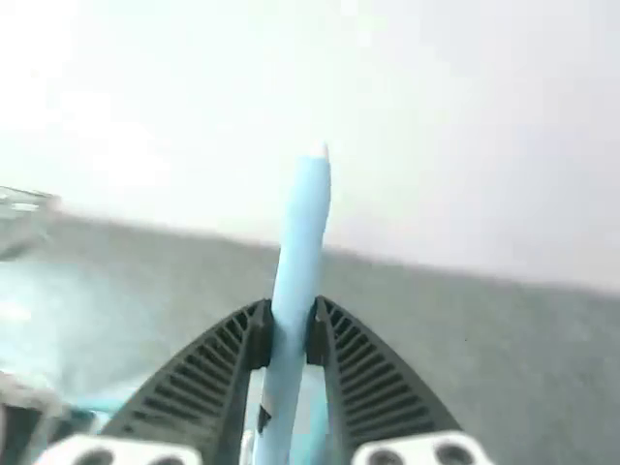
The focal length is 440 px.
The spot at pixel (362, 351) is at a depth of 11 cm.
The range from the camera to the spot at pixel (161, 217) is 60 cm.
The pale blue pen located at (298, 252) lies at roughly 12 cm from the camera.
